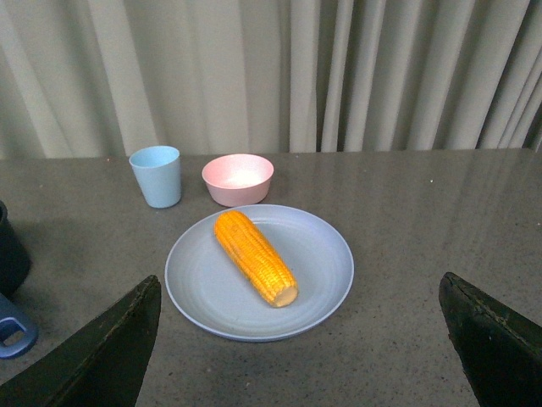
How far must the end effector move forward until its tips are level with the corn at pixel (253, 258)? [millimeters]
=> 226
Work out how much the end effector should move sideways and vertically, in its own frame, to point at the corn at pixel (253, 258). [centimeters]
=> left 2.9, down 17.1
